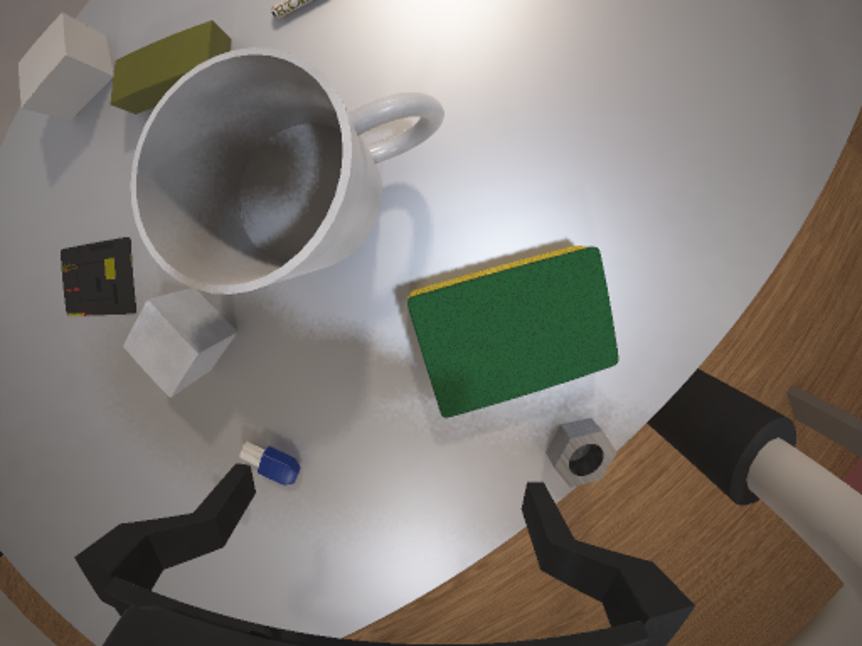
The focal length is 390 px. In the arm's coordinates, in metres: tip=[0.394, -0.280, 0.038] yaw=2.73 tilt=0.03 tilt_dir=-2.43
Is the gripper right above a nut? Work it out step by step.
Nut: at (588, 461)
Spot straight below the gripper: (401, 374)
Gap right in the picture ≈ 0.127 m
Gap up in the picture ≈ -0.058 m
Picture right, in the arm's axes = (cos(yaw), sin(yaw)) = (cos(2.73), sin(2.73)) = (-0.916, 0.400)
Picture up, in the arm's axes = (-sin(yaw), cos(yaw)) = (-0.400, -0.916)
Move = gap right · picture right + gap up · picture up = 0.127 · (-0.916, 0.400) + (-0.058) · (-0.400, -0.916) = (-0.093, 0.104) m
New position = tip + move = (0.394, -0.280) + (-0.093, 0.104) = (0.301, -0.176) m
Distance to move = √((-0.093)² + 0.104²) = 0.140 m
Lined up (within 0.02 m)? 0.140 ≥ 0.02, so no
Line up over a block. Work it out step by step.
Block: at (179, 338)
Spot straight below the gripper: (401, 374)
Gap right in the picture ≈ -0.116 m
Gap up in the picture ≈ 0.029 m
Picture right, in the arm's axes = (cos(yaw), sin(yaw)) = (cos(2.73), sin(2.73)) = (-0.916, 0.400)
Picture up, in the arm's axes = (-sin(yaw), cos(yaw)) = (-0.400, -0.916)
Move = gap right · picture right + gap up · picture up = -0.116 · (-0.916, 0.400) + 0.029 · (-0.400, -0.916) = (0.095, -0.073) m
New position = tip + move = (0.394, -0.280) + (0.095, -0.073) = (0.489, -0.353) m
Distance to move = √(0.095² + (-0.073)²) = 0.120 m
Lined up before the move (within 0.02 m)? 0.120 ≥ 0.02, so no
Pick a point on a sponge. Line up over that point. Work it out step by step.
Sponge: at (514, 328)
Spot straight below the gripper: (401, 374)
Gap right in the picture ≈ 0.058 m
Gap up in the picture ≈ 0.038 m
Picture right, in the arm's axes = (cos(yaw), sin(yaw)) = (cos(2.73), sin(2.73)) = (-0.916, 0.400)
Picture up, in the arm's axes = (-sin(yaw), cos(yaw)) = (-0.400, -0.916)
Move = gap right · picture right + gap up · picture up = 0.058 · (-0.916, 0.400) + 0.038 · (-0.400, -0.916) = (-0.068, -0.012) m
New position = tip + move = (0.394, -0.280) + (-0.068, -0.012) = (0.326, -0.292) m
Distance to move = √((-0.068)² + (-0.012)²) = 0.069 m
Lined up before the move (within 0.02 m)? 0.069 ≥ 0.02, so no
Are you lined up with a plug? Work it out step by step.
Plug: at (271, 463)
Spot straight below the gripper: (401, 374)
Gap right in the picture ≈ -0.084 m
Gap up in the picture ≈ -0.063 m
Picture right, in the arm's axes = (cos(yaw), sin(yaw)) = (cos(2.73), sin(2.73)) = (-0.916, 0.400)
Picture up, in the arm's axes = (-sin(yaw), cos(yaw)) = (-0.400, -0.916)
Move = gap right · picture right + gap up · picture up = -0.084 · (-0.916, 0.400) + (-0.063) · (-0.400, -0.916) = (0.102, 0.024) m
New position = tip + move = (0.394, -0.280) + (0.102, 0.024) = (0.496, -0.256) m
Distance to move = √(0.102² + 0.024²) = 0.105 m
Lined up (within 0.02 m)? 0.105 ≥ 0.02, so no
